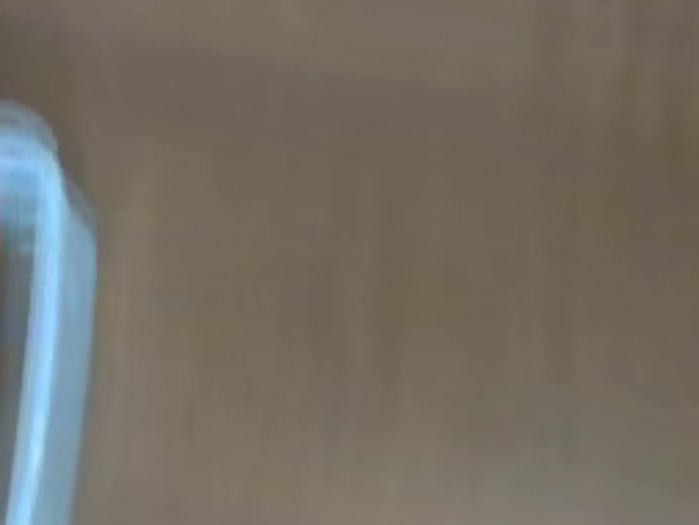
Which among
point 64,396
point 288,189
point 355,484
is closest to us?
point 64,396

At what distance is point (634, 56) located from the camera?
1.472 feet

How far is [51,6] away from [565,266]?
11.09 inches

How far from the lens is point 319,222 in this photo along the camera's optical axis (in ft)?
1.406

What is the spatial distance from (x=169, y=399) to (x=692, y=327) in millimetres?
244

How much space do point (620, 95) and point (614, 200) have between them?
2.05 inches

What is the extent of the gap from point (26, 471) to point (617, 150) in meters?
0.302

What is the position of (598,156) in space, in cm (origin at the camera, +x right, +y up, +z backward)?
(11.7, 4.9, -43.7)

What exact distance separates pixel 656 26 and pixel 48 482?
0.354 meters

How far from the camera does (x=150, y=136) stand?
437 mm

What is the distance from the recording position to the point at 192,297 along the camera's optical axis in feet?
1.378

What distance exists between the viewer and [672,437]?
0.408 meters

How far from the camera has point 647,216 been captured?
16.96 inches

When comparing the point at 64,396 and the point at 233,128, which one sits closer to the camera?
the point at 64,396

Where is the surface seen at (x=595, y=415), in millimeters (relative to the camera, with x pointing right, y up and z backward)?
(112, -70, -409)

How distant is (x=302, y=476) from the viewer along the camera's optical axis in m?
0.402

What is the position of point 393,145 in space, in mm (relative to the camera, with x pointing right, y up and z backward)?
(21, 55, -438)

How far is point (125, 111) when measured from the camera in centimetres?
44.0

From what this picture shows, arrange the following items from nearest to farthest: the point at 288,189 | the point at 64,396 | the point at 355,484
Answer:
the point at 64,396, the point at 355,484, the point at 288,189

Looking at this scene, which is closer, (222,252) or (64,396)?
(64,396)

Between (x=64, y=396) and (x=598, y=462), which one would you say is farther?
(x=598, y=462)

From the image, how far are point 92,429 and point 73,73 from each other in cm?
17.5

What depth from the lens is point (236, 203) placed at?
430 mm
